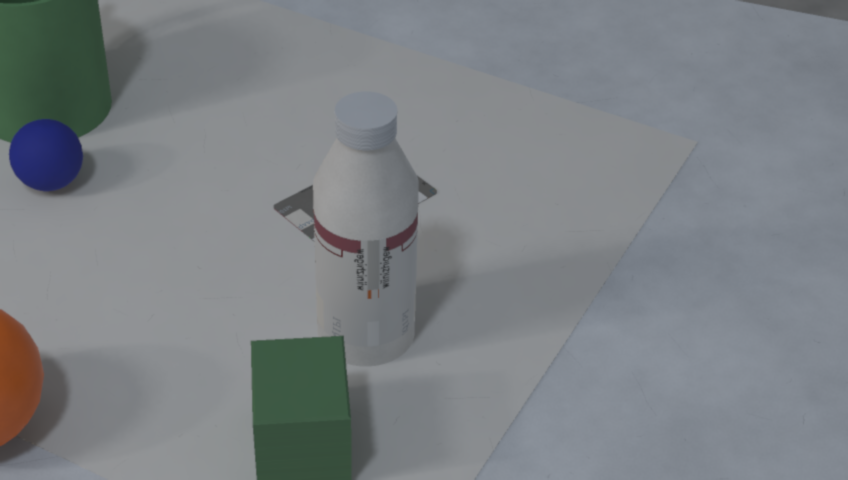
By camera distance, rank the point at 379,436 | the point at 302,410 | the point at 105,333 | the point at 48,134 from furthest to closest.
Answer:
the point at 48,134 > the point at 105,333 > the point at 379,436 > the point at 302,410

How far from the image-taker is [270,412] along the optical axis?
28.01 inches

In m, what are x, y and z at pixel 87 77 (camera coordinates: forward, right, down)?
(0.927, -0.206, -0.100)

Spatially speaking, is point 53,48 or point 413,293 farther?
point 53,48

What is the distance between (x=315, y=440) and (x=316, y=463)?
0.02m

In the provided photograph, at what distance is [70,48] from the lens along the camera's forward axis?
0.91 meters

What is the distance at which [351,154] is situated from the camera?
2.385ft

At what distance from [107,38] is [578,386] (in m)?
0.43

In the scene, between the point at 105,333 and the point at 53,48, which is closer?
the point at 105,333

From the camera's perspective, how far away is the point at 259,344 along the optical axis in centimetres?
74.5

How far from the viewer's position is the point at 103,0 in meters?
1.06

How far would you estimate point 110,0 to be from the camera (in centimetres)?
106.5

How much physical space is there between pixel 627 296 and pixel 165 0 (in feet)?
1.37

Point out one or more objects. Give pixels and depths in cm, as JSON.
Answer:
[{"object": "block", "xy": [301, 409], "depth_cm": 71.3}]

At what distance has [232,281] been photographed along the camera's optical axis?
0.85 metres

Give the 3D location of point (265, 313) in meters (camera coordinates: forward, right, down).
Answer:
(0.831, -0.087, 0.040)

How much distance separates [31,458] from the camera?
75.1 cm

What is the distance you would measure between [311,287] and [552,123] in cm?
21.5
